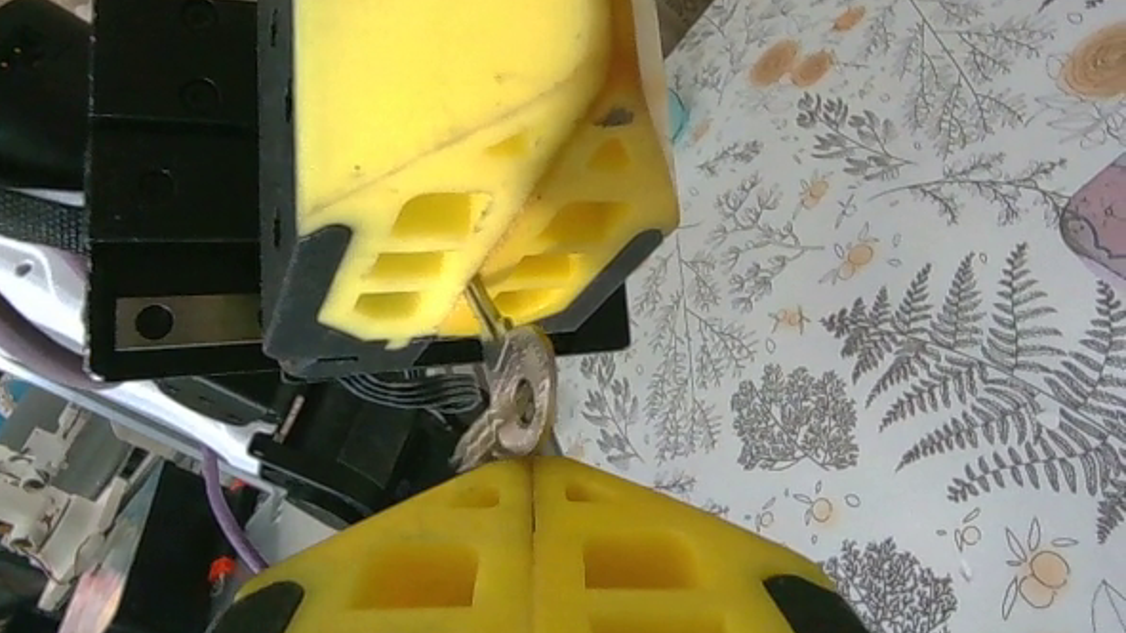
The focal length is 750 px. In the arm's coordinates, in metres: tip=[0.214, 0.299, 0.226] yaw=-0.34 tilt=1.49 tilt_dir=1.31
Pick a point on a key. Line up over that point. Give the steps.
Key: at (519, 393)
Spot straight below the gripper: below the image
Error right in the image ≈ 0.007 m
Error up in the image ≈ 0.008 m
Image right, in the arm's axes = (cos(yaw), sin(yaw)) = (cos(-0.34), sin(-0.34)) = (0.943, -0.333)
Image up, in the arm's axes = (-sin(yaw), cos(yaw)) = (0.333, 0.943)
Move = error right · image right + error up · image up = 0.007 · (0.943, -0.333) + 0.008 · (0.333, 0.943) = (0.009, 0.005) m
Goal = tip + move = (0.214, 0.299) + (0.009, 0.005) = (0.223, 0.304) m
Length of the move = √(0.009² + 0.005²) = 0.010 m
Lined up before moving (within 0.02 m)? 0.010 < 0.02, so yes
